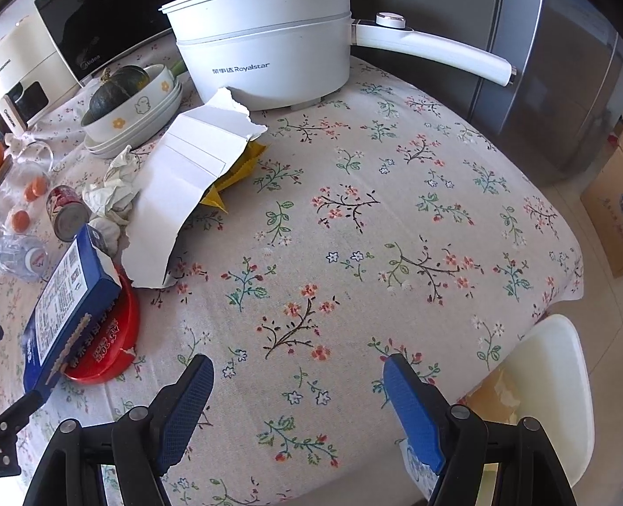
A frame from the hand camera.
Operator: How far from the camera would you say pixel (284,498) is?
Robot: roughly 0.124m
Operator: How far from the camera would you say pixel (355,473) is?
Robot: roughly 0.135m
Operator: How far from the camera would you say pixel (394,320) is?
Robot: roughly 0.175m
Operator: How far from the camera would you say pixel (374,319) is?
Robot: roughly 0.177m
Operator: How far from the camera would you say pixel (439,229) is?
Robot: roughly 0.208m
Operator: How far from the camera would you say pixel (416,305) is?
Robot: roughly 0.178m
